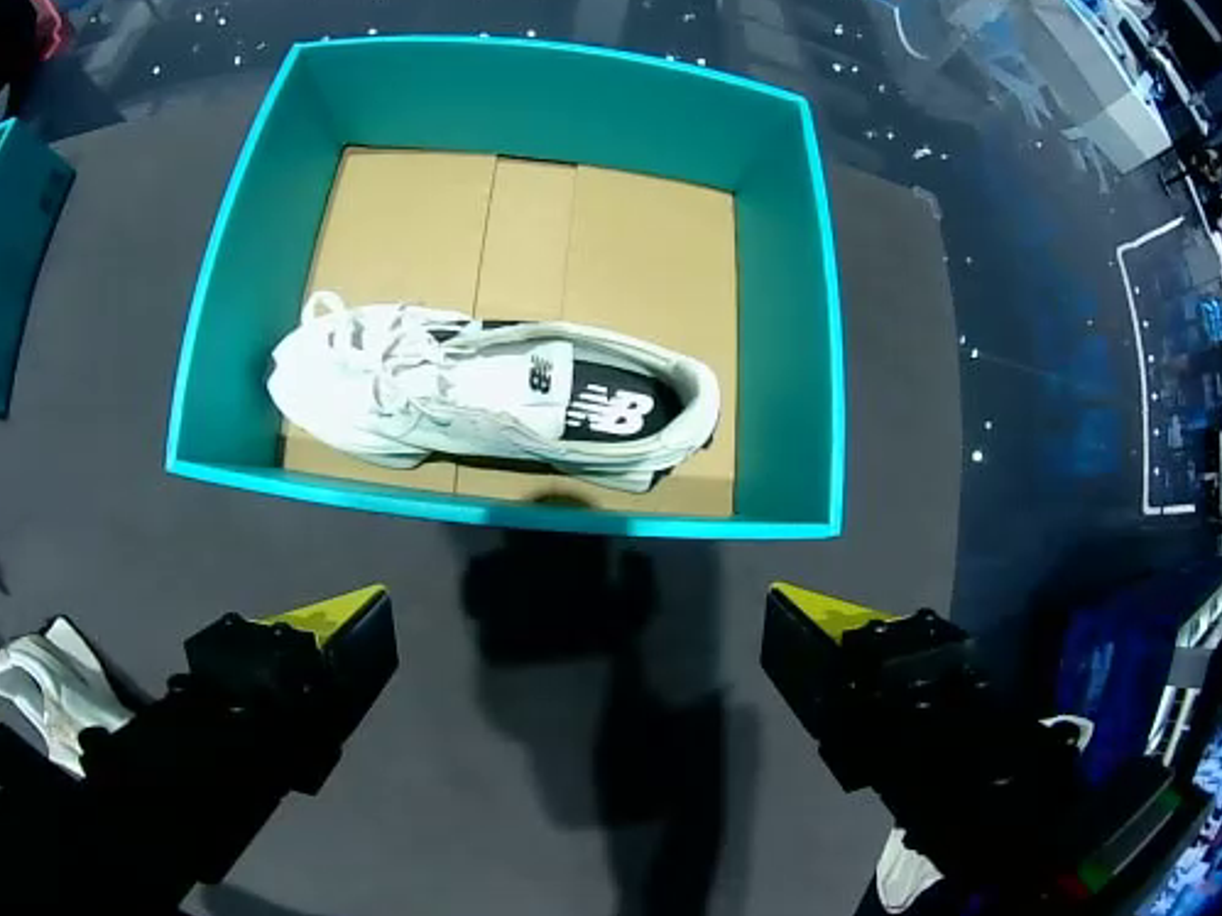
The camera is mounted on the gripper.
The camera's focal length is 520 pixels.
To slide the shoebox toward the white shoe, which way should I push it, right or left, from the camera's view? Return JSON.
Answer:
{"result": "left"}
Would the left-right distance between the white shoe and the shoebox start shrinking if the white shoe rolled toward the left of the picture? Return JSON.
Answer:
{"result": "no"}
